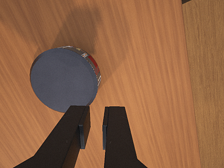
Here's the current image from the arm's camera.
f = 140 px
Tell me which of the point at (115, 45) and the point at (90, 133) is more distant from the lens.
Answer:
The point at (90, 133)
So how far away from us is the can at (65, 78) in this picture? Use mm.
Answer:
Approximately 161 mm
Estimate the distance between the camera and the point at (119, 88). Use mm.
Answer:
Approximately 199 mm
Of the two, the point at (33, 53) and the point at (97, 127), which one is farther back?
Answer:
The point at (97, 127)
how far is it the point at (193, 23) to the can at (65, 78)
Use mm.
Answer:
Approximately 1138 mm
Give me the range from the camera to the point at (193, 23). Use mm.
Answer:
Approximately 992 mm
